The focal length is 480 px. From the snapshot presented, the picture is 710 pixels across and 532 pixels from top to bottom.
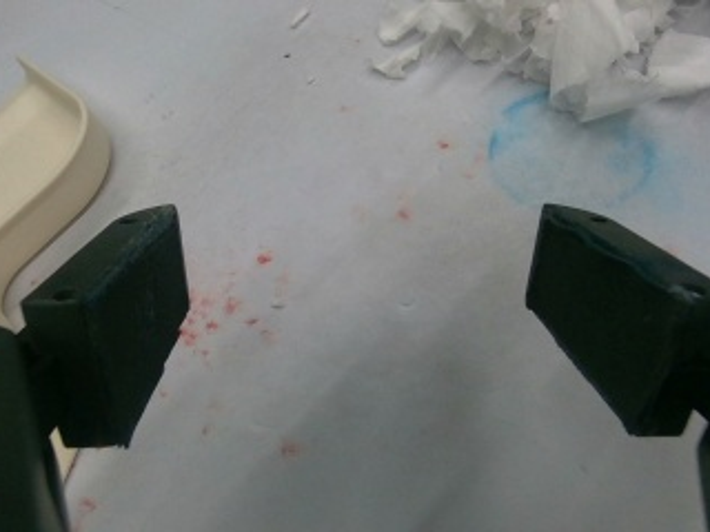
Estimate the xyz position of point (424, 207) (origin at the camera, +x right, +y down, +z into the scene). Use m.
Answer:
(0.021, -0.018, 0.148)

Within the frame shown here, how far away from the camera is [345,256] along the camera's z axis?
0.476ft

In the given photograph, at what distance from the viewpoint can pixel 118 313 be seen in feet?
0.24

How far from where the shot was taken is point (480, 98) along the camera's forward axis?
0.16 m

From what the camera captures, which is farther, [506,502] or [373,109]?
[373,109]

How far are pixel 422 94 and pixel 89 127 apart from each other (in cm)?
12.3

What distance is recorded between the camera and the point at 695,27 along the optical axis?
16.0cm

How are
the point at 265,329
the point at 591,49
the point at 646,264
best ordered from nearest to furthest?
the point at 646,264, the point at 265,329, the point at 591,49

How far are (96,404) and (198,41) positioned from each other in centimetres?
19.4

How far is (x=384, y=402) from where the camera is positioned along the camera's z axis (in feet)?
0.40

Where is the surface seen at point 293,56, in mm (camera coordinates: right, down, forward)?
(-25, -86, 196)

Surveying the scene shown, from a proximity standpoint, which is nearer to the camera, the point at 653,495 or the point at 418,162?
the point at 653,495

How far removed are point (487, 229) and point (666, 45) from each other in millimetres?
90

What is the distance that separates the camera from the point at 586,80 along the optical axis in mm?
159

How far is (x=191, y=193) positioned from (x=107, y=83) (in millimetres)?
93

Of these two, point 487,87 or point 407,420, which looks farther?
point 487,87

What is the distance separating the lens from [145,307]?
0.276 feet

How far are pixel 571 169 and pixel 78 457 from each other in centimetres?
16.4

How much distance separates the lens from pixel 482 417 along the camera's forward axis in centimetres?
11.6

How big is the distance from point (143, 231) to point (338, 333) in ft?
0.21

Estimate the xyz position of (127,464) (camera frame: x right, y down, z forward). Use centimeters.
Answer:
(-6.2, 5.4, 12.7)

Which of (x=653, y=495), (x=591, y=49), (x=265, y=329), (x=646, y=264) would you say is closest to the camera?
(x=646, y=264)

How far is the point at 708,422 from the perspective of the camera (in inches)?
2.84
